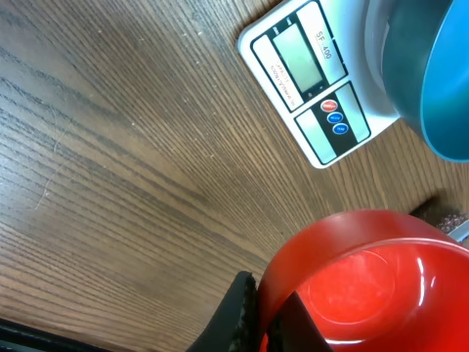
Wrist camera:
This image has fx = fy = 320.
Query: Distance of the display at (296, 54) from the gripper fingertips (centimetres)?
Result: 18.5 centimeters.
